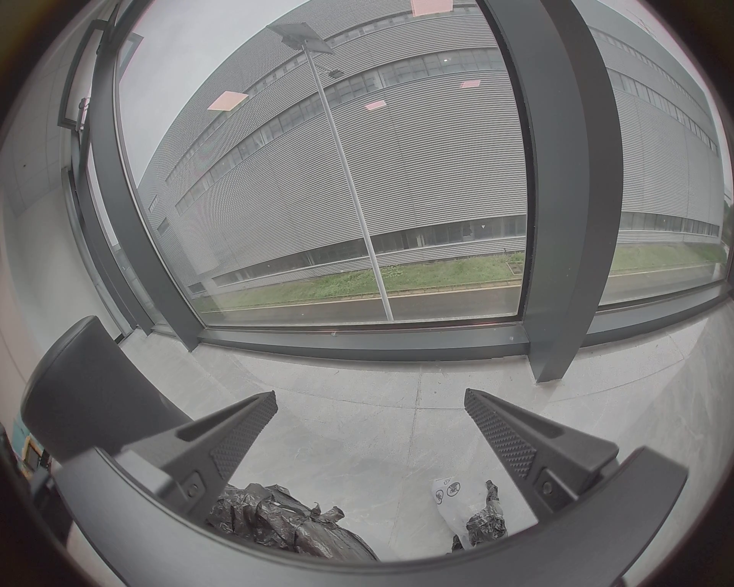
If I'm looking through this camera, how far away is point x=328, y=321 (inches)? 24.3 in
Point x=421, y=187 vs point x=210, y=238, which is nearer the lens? Point x=421, y=187
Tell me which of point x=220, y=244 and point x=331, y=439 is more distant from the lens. Point x=220, y=244
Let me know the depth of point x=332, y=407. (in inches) 17.1 in
